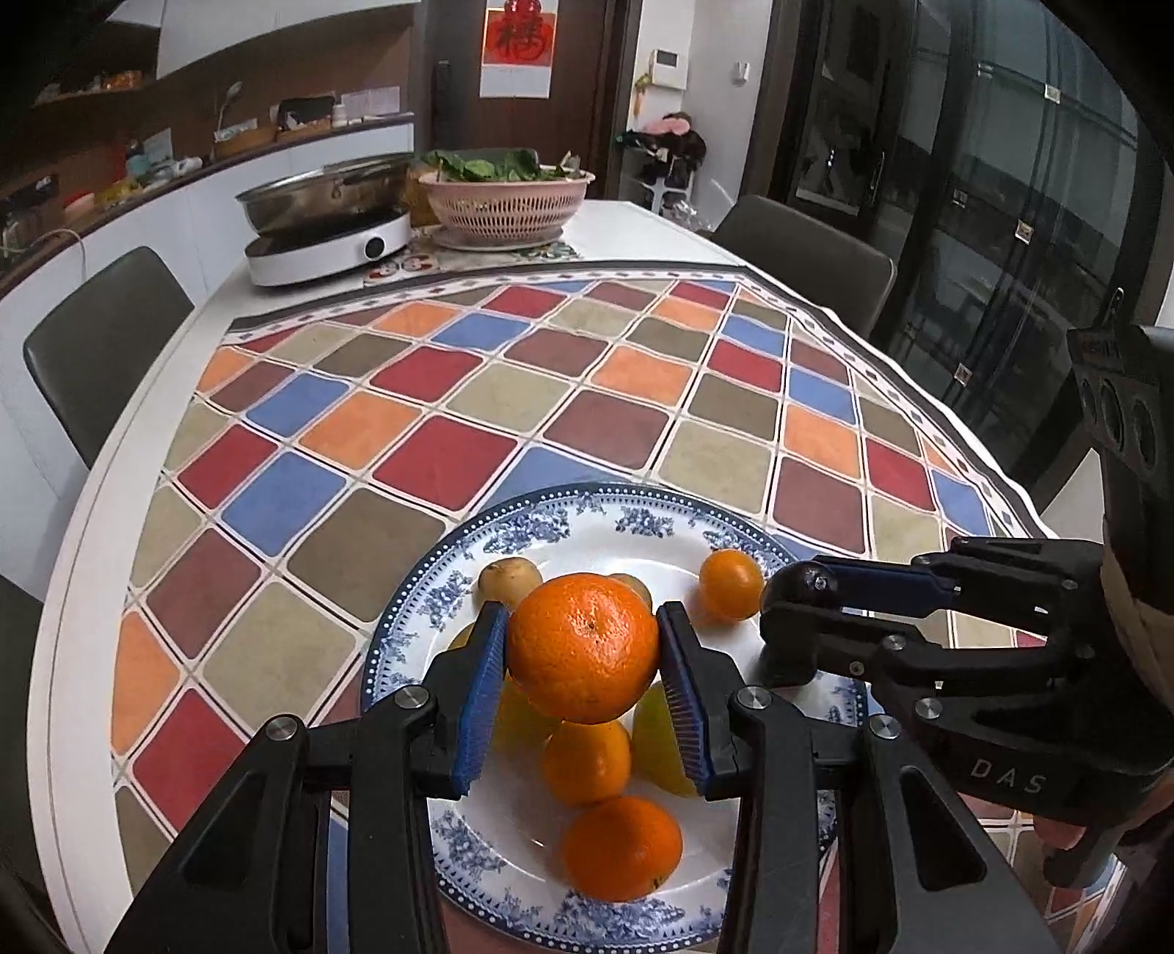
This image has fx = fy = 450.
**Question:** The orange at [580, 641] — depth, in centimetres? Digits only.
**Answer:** 10

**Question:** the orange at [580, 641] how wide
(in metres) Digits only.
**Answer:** 0.04

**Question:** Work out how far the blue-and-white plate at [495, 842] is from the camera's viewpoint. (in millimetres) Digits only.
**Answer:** 125

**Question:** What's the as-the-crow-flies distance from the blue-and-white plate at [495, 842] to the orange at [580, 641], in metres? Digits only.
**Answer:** 0.10

